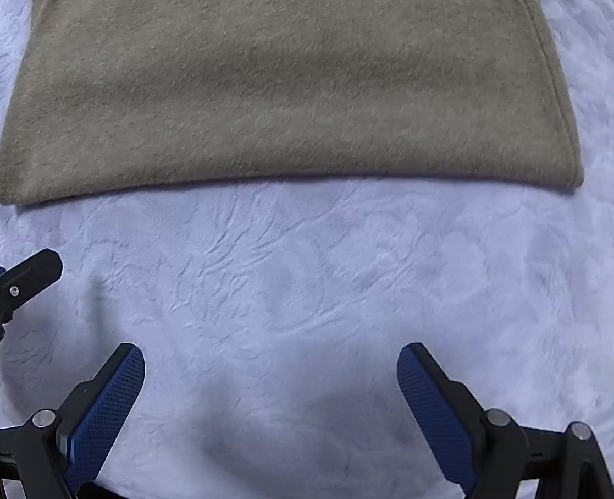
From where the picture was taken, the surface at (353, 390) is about 0.167 m away.
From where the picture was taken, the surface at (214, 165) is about 0.171 m away.
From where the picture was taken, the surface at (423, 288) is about 0.165 m away.
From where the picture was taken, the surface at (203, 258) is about 0.176 m away.
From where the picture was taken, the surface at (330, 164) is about 0.166 m away.
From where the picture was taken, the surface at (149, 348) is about 0.181 m away.
